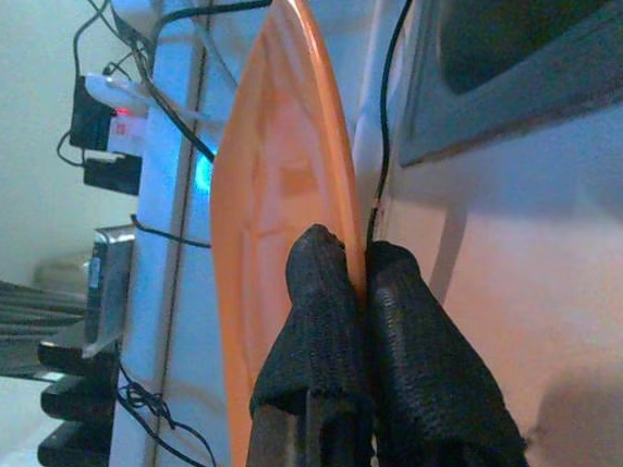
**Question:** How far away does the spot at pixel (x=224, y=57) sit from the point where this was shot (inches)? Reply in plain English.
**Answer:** From where the picture was taken, the spot at pixel (x=224, y=57) is about 17.1 inches away.

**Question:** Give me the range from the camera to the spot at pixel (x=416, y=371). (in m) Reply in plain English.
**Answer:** Measured from the camera, the spot at pixel (x=416, y=371) is 0.062 meters away.

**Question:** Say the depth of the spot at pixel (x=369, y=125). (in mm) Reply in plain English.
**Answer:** The camera is separated from the spot at pixel (x=369, y=125) by 434 millimeters.

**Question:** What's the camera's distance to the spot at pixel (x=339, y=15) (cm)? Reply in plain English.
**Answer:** Relative to the camera, the spot at pixel (x=339, y=15) sits at a depth of 43.0 centimeters.

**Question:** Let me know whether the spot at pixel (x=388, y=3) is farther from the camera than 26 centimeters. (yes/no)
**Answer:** Yes.

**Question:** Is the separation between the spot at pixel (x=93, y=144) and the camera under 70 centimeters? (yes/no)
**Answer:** Yes.

